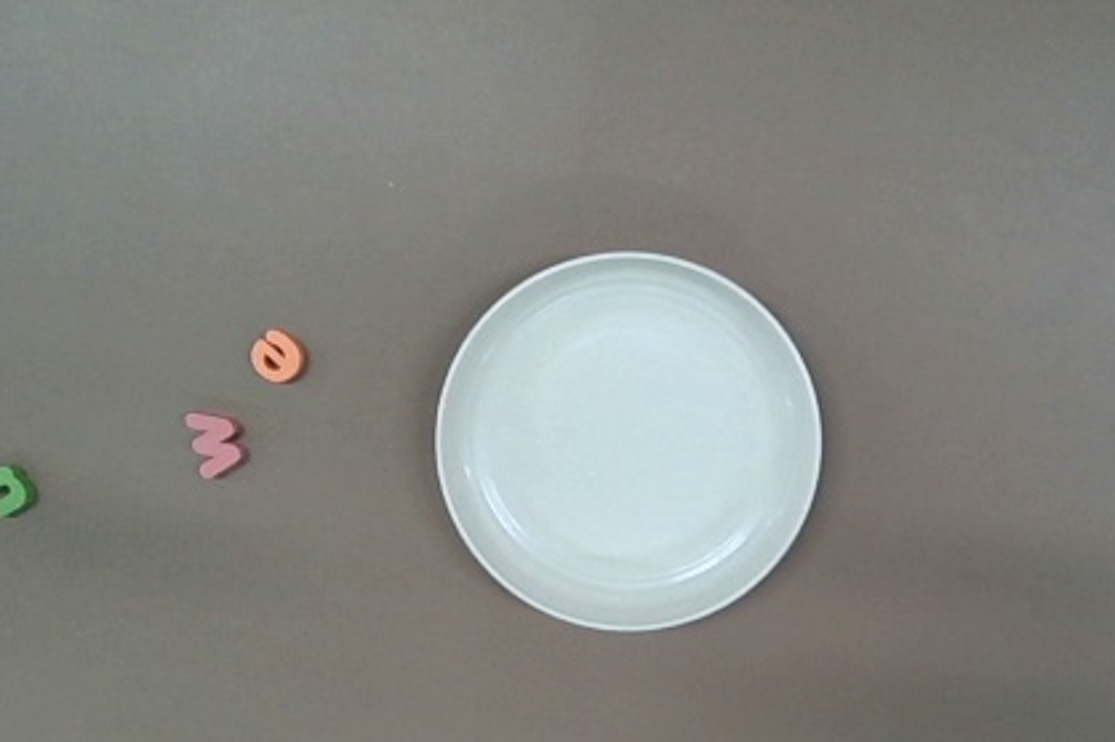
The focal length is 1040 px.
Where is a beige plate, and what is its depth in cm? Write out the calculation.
Location: (630, 441)
Edge pixels: (436, 441), (822, 441)
Apparent span = 822 − 436 = 386 px
Physical span ≈ 20.0 cm
Distance = focal length × physical span ÷ apparent span = 1040 × 20.0 ÷ 386 = 53.9 cm
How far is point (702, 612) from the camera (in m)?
0.556
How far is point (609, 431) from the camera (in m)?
0.550
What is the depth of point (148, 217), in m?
0.528
